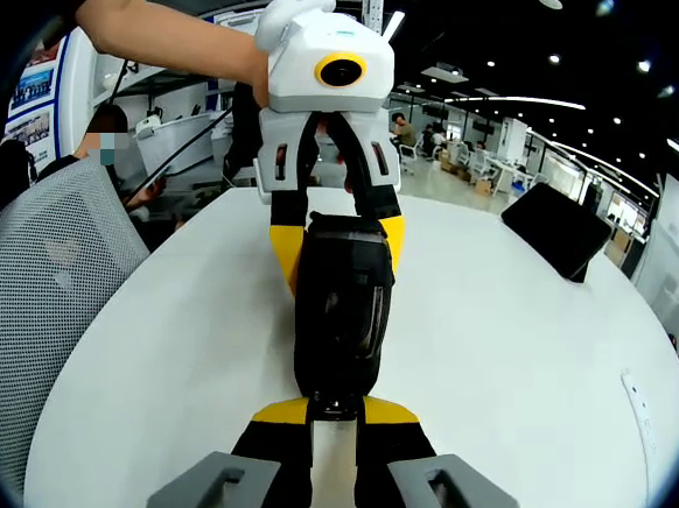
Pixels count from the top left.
**Question:** Between the tape measure at (343, 300) and pixel (468, 373), which is further from where the shot was taken? Return JSON.
**Answer:** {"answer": "pixel (468, 373)"}

**Question:** Which has the larger distance to the camera, pixel (476, 348) or pixel (287, 107)? Return JSON.
**Answer:** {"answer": "pixel (476, 348)"}

**Question:** How far off is pixel (181, 444) from whoever took this picture in inches? No need to be exact. Return JSON.
**Answer:** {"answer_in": 3}

